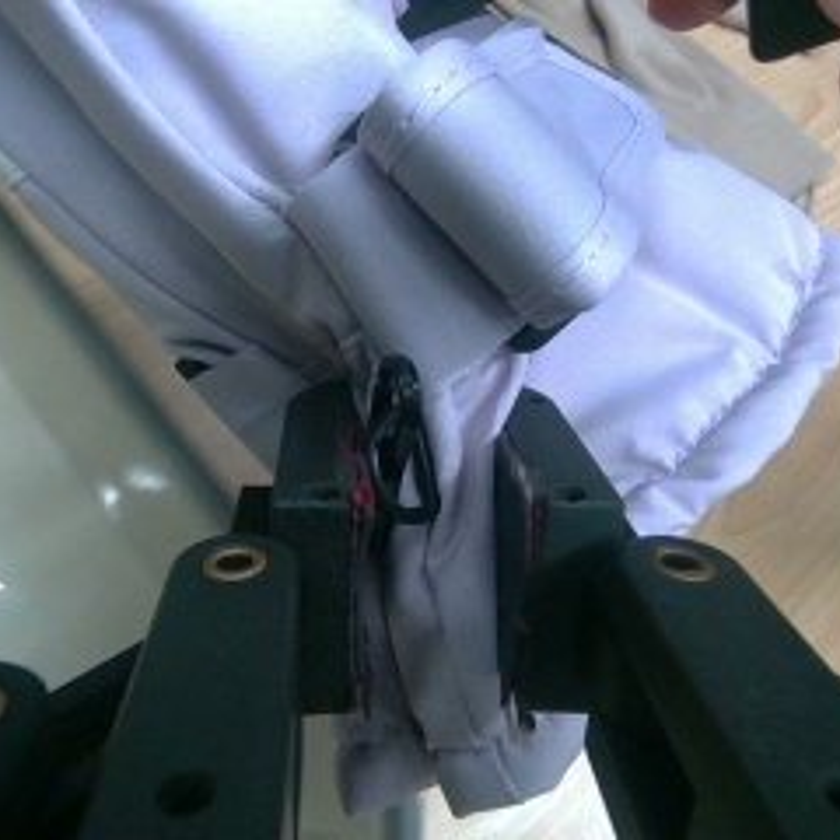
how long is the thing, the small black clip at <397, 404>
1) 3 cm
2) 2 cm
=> 2) 2 cm
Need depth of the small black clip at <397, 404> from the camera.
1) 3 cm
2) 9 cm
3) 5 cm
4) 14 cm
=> 2) 9 cm
